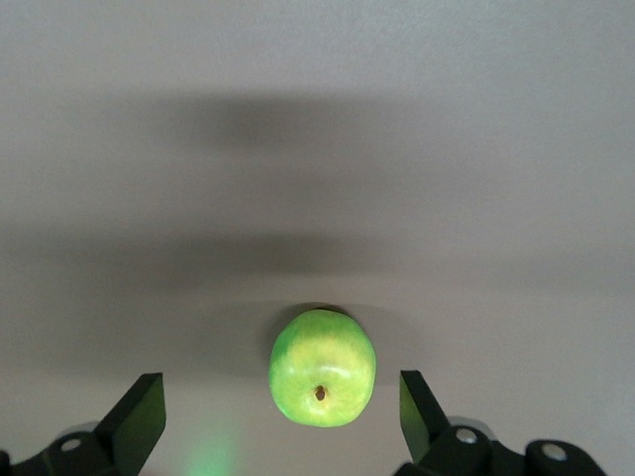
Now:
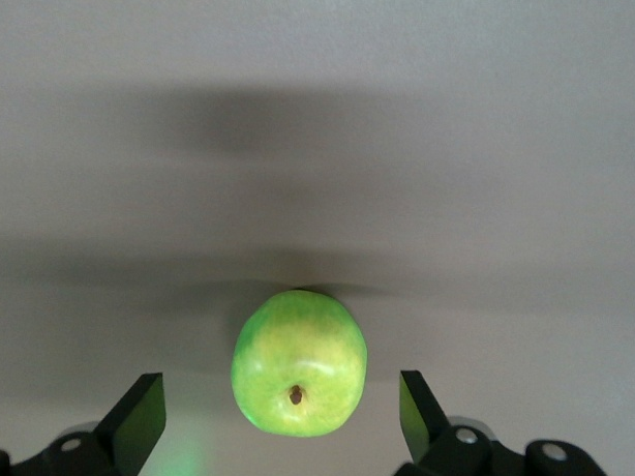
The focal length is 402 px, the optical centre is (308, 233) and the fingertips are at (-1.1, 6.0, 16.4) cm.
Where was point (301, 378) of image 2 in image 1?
[324, 379]
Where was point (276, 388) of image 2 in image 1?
[305, 387]
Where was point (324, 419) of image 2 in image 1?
[342, 412]
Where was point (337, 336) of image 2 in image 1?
[352, 347]
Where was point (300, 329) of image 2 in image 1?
[324, 342]
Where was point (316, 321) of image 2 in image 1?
[336, 335]
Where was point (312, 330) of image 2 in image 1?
[333, 343]
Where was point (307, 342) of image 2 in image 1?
[329, 352]
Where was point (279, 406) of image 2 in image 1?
[307, 401]
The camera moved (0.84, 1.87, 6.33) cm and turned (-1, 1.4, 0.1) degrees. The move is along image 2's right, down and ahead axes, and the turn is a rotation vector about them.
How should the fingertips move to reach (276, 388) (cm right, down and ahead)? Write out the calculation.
Same point in image 1: (305, 387)
Lens distortion: small
Corrected for the turn = (305, 387) rotated by (1, -1.4, -0.1) degrees = (295, 379)
Shift in x = 295 - 276 = 19 px
Pixels from centre = 295 - 308 = -13 px
Depth = (focal length * move right - pixels from centre * move ahead) / shift = (402 * 0.84 - (-13) * 6.33) / 19 = (337.68 - (-82.29)) / 19 = 419.97 / 19 = 22.1 cm
Right of the camera = (x - centre x) * depth / focal length = (276 - 308) * 22.1 / 402 = -1.8 cm
Down from the camera = (y - centre y) * depth / focal length = (388 - 233) * 22.1 / 402 = 8.5 cm
From the fingertips = (right, down, depth) - fingertips = (-1.8, 8.5, 22.1) - (-1.1, 6.0, 16.4) = (-0.7, 2.5, 5.7) cm
If I closed now, would that point be between the fingertips? no
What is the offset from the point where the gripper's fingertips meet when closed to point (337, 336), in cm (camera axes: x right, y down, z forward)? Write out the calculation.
Same point in image 1: (352, 347)
Lens distortion: small
Corrected for the turn = (352, 347) rotated by (1, -1.4, -0.1) degrees = (342, 339)
Shift in x = 342 - 337 = 5 px, too small to triangulate
Estimated depth ≈ 22.1 cm
Right of the camera = (x - centre x) * depth / focal length = (337 - 308) * 22.1 / 402 = 1.6 cm
Down from the camera = (y - centre y) * depth / focal length = (336 - 233) * 22.1 / 402 = 5.7 cm
From the fingertips = (right, down, depth) - fingertips = (1.6, 5.7, 22.1) - (-1.1, 6.0, 16.4) = (2.7, -0.3, 5.7) cm
If I closed now, would that point be between the fingertips? no
